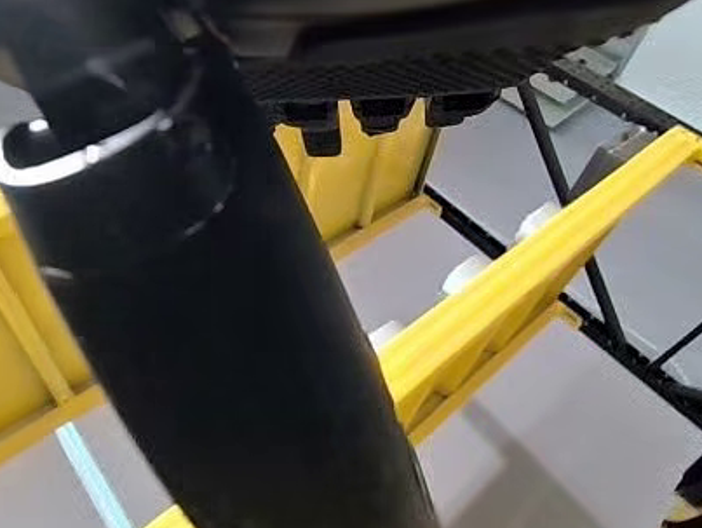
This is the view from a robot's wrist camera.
Q1. Along the viewing direction, how far away is the point at (189, 129)?
A1. ~2.3 inches

Q2. Give me the direct distance from the point at (342, 488) to the point at (189, 129).
A2. ~2.1 inches

Q3. is the point at (342, 488) closer than 5 inches to the camera
Answer yes or no.
A3. Yes

Q4. What's the camera depth reading for the point at (168, 276)?
A4. ~2.4 inches

Q5. Under 2 inches from the camera, the point at (173, 363)? Answer yes or no.
A5. No

